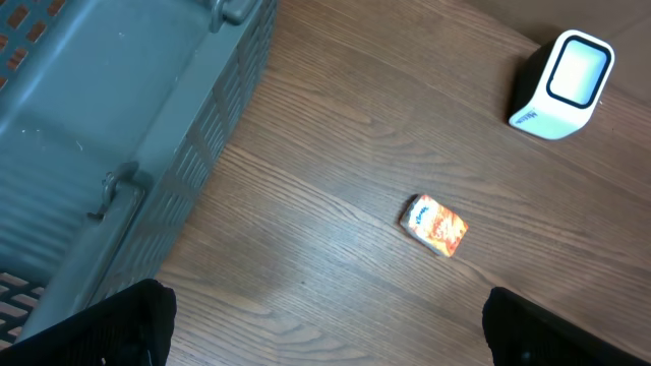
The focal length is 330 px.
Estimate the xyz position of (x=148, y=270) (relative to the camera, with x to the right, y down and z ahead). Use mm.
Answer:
(-168, 81, 307)

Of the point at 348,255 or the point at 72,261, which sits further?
the point at 348,255

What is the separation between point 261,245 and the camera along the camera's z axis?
1.347 ft

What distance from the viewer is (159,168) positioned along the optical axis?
179mm

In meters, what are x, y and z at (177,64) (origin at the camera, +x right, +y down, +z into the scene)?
(-0.189, -0.151, 0.414)

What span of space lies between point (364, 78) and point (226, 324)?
0.370 meters

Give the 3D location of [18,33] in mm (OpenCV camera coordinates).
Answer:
(-324, -159, 344)

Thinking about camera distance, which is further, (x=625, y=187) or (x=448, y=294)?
(x=625, y=187)

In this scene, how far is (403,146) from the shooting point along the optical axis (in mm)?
462

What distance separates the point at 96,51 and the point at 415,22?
0.436 metres

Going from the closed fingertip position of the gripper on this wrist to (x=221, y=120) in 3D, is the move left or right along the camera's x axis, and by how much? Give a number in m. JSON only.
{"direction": "left", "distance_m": 0.093}

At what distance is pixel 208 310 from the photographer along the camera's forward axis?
15.34 inches

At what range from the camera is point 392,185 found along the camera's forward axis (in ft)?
1.478

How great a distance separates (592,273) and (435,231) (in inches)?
10.68

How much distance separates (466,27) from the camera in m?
0.511

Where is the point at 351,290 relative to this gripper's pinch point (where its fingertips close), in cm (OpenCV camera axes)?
(3.2, 10.1, 32.5)

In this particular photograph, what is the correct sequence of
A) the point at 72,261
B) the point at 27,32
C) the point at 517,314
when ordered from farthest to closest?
the point at 27,32 > the point at 72,261 > the point at 517,314

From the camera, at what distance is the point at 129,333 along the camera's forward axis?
0.080 m

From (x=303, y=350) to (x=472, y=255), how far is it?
10.12 inches

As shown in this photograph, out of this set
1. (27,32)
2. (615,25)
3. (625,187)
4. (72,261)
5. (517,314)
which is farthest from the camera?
(625,187)

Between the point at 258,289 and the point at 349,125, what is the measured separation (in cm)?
24.3

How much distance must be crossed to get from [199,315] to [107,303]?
0.352 metres

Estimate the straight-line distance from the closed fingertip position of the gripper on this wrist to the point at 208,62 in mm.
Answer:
168

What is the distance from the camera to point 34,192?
0.368 m

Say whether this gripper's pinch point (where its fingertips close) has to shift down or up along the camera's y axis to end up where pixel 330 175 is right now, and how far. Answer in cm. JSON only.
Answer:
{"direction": "up", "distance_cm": 4.6}

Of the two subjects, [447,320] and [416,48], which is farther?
[416,48]

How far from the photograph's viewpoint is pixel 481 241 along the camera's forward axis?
46.0 centimetres
